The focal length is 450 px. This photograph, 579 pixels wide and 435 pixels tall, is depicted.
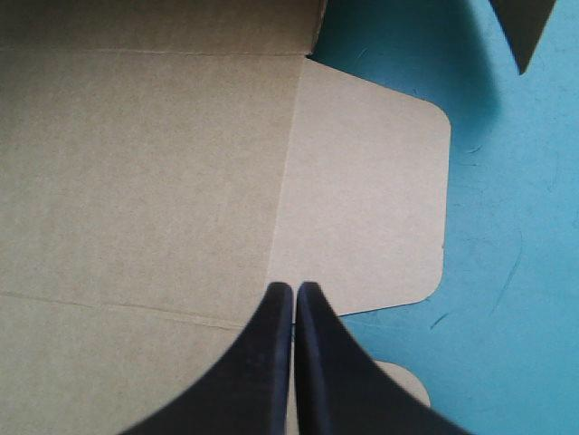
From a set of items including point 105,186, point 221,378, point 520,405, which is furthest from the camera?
point 105,186

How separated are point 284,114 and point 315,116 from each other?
0.066 ft

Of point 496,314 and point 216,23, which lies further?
point 216,23

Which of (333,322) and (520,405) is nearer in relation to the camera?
(333,322)

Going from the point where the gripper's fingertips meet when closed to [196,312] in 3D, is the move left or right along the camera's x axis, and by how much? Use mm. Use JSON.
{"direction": "left", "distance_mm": 54}

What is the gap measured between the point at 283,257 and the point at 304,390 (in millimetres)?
174

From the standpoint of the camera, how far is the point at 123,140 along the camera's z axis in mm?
300

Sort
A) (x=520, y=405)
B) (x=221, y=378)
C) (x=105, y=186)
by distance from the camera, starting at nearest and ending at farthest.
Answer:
(x=221, y=378)
(x=520, y=405)
(x=105, y=186)

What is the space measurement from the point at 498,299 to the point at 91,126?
275mm

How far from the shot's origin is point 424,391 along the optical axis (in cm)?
23.1

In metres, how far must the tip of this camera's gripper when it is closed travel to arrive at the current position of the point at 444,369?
0.148

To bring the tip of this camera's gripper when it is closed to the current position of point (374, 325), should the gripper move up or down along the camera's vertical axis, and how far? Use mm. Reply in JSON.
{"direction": "down", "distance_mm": 38}

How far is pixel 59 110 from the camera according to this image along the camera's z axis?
314 millimetres

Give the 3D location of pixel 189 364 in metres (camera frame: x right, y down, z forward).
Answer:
(-0.055, 0.093, 0.249)

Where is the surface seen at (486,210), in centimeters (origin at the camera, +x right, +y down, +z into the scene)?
(11.4, 0.8, 25.8)

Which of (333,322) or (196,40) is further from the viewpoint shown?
(196,40)

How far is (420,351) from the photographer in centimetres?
23.7

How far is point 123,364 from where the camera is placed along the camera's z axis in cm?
25.4

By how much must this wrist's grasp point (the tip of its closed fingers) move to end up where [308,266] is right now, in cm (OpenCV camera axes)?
(1.1, 0.8, 13.4)

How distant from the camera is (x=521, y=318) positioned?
0.776 feet

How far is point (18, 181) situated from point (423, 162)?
263 mm

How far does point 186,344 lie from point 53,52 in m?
0.236

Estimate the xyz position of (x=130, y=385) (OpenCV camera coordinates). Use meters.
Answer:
(-0.087, 0.105, 0.250)

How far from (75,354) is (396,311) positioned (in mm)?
184

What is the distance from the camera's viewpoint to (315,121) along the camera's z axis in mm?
285

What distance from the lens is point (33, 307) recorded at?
0.891ft

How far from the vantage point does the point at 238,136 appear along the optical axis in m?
0.290
